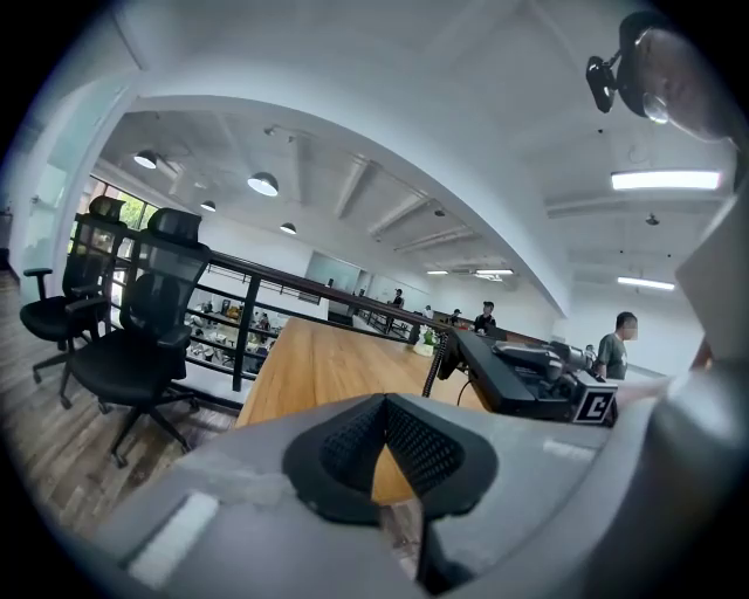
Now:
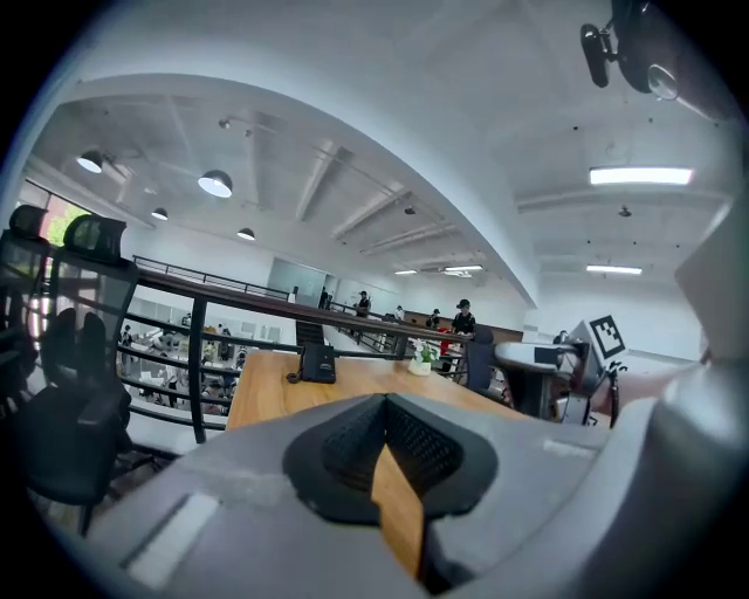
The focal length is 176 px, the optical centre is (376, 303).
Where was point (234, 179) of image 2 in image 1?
[279, 180]
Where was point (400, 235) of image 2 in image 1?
[433, 236]
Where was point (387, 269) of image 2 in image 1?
[420, 268]
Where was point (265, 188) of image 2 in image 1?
[307, 188]
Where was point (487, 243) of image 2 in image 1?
[509, 247]
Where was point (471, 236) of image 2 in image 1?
[493, 239]
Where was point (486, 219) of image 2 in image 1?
[509, 223]
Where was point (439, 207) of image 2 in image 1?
[460, 211]
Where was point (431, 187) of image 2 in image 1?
[451, 193]
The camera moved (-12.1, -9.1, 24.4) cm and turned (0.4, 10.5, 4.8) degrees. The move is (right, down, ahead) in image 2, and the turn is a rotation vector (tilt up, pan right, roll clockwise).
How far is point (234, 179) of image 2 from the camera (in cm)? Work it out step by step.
Same point in image 1: (279, 180)
Lens distortion: too large to triangulate
Depth: about 324.8 cm
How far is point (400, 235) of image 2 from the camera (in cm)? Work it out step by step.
Same point in image 1: (433, 236)
Lens distortion: small
Corrected for the turn = (433, 236) rotated by (-0.4, -10.5, -4.8) degrees = (394, 237)
Shift in x = 394 - 400 = -6 px, too small to triangulate
Depth: about 497.1 cm
